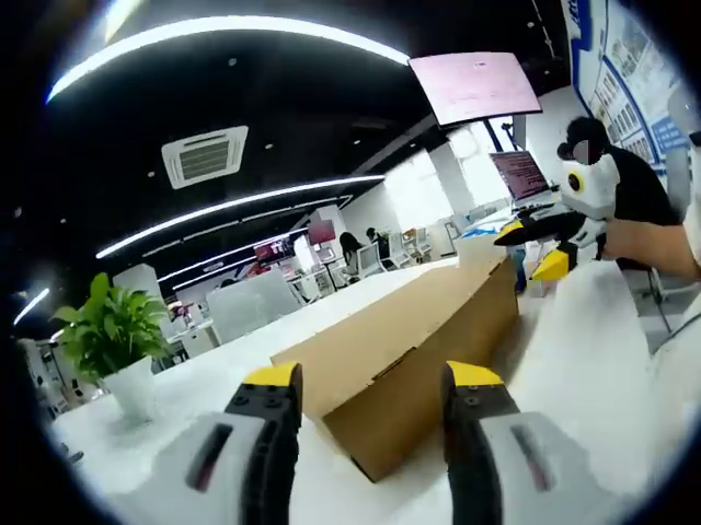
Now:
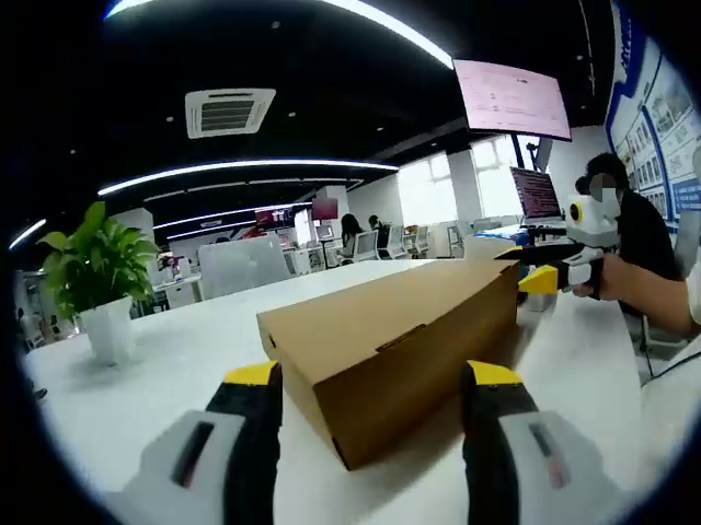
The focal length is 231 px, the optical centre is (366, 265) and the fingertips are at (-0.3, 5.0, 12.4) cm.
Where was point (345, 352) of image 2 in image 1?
[354, 378]
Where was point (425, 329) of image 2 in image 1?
[417, 351]
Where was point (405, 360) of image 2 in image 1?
[406, 378]
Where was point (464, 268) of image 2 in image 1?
[459, 272]
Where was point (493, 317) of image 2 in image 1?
[493, 314]
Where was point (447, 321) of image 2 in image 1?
[442, 334]
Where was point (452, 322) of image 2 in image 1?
[449, 333]
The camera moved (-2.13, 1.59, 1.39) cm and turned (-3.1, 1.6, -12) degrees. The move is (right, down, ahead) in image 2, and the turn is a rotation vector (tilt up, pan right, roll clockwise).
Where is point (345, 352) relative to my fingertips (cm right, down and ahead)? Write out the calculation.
In image 1: (354, 378)
Lens distortion: too large to triangulate
Depth by eye ~ 12.4 cm
Right of the camera ~ -1.2 cm
Down from the camera ~ 4.9 cm
Offset = (right, down, depth) - fingertips = (-1.2, 4.9, 12.4) - (-0.3, 5.0, 12.4) = (-0.9, -0.1, 0.0) cm
Would the fingertips close on that exact spot? yes
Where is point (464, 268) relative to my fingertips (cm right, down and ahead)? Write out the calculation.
In image 1: (459, 272)
Lens distortion: too large to triangulate
Depth by eye ~ 27.4 cm
Right of the camera ~ 12.4 cm
Down from the camera ~ 0.4 cm
Offset = (right, down, depth) - fingertips = (12.4, 0.4, 27.4) - (-0.3, 5.0, 12.4) = (12.7, -4.6, 15.0) cm
Would the fingertips close on that exact spot? no
